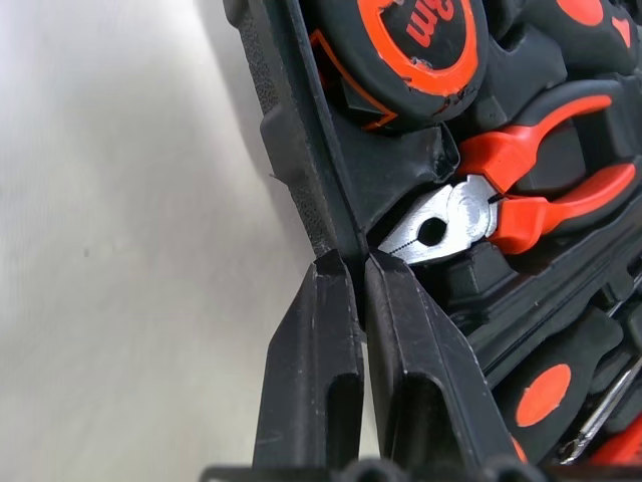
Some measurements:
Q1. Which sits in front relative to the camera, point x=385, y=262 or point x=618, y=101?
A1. point x=385, y=262

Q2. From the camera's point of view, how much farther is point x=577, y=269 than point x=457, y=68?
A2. approximately 33 millimetres

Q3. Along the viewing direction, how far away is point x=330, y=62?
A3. approximately 91 millimetres

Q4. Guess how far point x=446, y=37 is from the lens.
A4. approximately 98 millimetres

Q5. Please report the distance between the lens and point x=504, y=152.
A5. approximately 116 millimetres

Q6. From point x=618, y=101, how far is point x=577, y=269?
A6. approximately 61 millimetres

